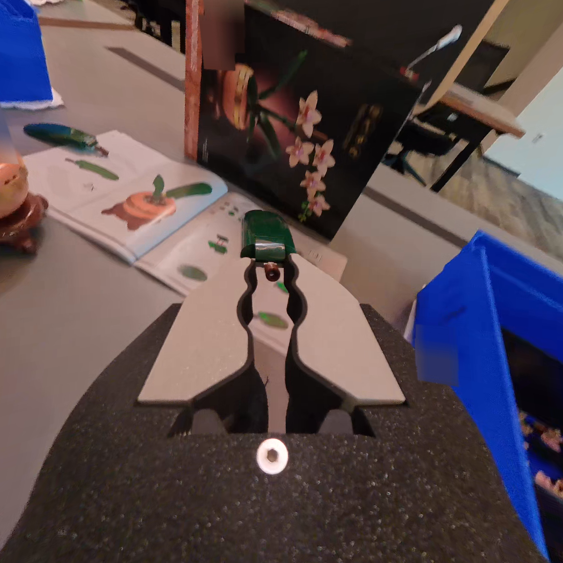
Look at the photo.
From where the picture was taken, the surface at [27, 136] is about 31.0 centimeters away.
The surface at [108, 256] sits 24.5 centimeters from the camera.
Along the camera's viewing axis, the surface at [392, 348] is 7.8 centimeters out.
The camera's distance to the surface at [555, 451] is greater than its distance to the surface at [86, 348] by 6.2 centimeters.
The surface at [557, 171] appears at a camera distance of 344.4 centimeters.
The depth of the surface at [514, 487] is 12.0 centimeters.
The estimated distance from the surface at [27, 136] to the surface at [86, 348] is 31.2 centimeters.
